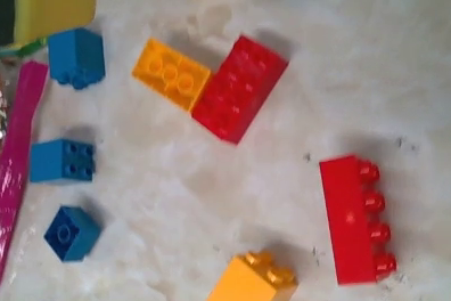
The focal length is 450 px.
(1) After a horizontal flip of the picture, would the long red lego near column 354, row 204 sit further to the left or right than the orange lego near column 255, row 289?
Solution: left
(2) Suppose the long red lego near column 354, row 204 is moved to where the small blue brick near column 75, row 49 now sits. Which way does it go in the image, left or right?
Solution: left
(3) If a zoomed-in crop is centered on the small blue brick near column 75, row 49 and I want it on the orange lego near column 255, row 289 instead, which way do I slide the crop, left or right?
Solution: right
